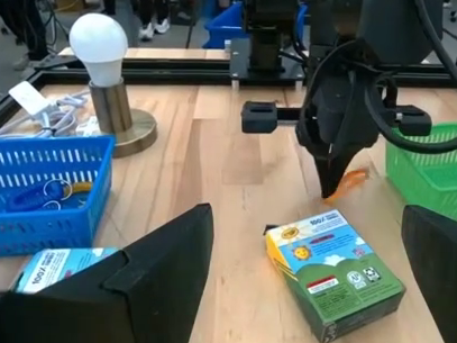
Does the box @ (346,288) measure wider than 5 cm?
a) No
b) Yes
b
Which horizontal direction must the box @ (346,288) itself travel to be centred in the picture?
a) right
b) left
b
